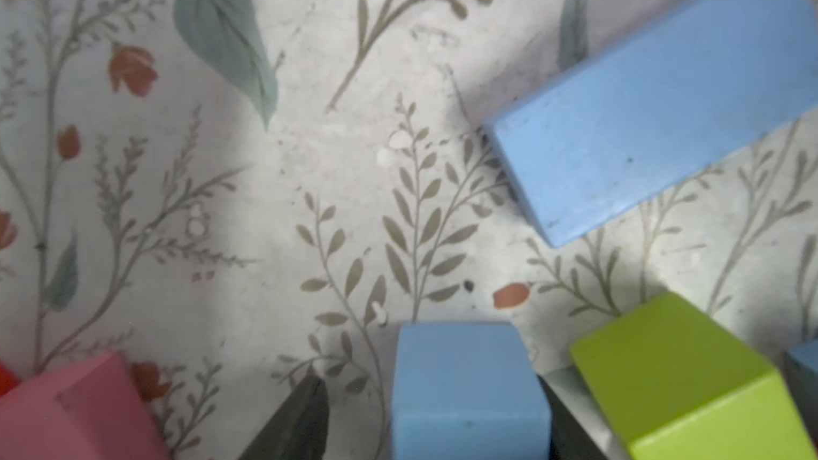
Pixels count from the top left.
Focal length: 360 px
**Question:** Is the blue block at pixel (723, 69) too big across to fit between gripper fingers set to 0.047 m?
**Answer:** No

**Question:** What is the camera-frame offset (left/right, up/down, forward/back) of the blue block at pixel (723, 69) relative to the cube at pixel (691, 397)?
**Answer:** 0.008 m right, 0.060 m up, 0.003 m forward

